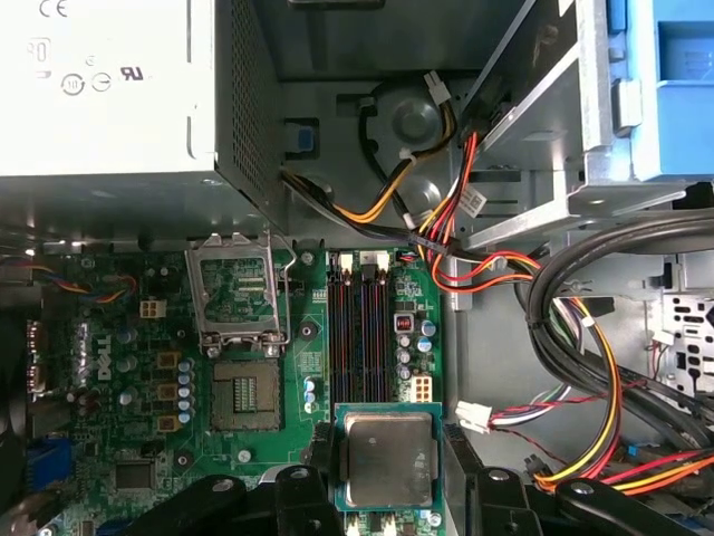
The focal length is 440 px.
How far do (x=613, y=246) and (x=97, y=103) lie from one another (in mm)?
192

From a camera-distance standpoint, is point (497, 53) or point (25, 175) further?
point (497, 53)

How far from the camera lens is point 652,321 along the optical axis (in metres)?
0.285

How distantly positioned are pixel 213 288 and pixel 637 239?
218mm

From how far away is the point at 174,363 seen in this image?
0.251 m

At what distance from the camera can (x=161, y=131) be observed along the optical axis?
12.5cm

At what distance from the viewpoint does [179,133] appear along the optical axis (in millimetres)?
125

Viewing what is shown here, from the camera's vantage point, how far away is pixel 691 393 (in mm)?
263

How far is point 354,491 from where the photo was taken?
0.145m

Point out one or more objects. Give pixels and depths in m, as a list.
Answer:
- motherboard (100, 437): 0.258 m
- cpu (387, 458): 0.146 m

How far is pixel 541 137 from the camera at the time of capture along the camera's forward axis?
8.30 inches

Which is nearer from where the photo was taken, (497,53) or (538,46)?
(538,46)

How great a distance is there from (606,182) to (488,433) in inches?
7.63

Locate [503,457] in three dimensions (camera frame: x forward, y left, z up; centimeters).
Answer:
(27.2, -9.1, -11.4)

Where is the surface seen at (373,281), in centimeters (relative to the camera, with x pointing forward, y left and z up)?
(25.9, -0.9, -0.5)

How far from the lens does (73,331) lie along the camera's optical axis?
0.848 feet

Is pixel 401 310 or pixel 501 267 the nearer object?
pixel 501 267

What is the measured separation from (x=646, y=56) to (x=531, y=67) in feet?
0.188
